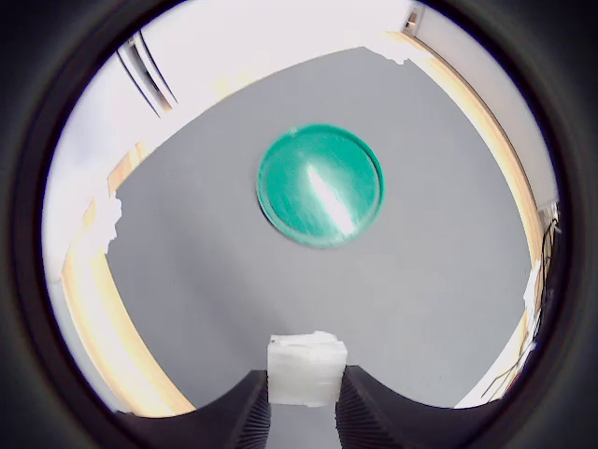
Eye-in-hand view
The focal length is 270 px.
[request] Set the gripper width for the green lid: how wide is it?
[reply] 0.086 metres.
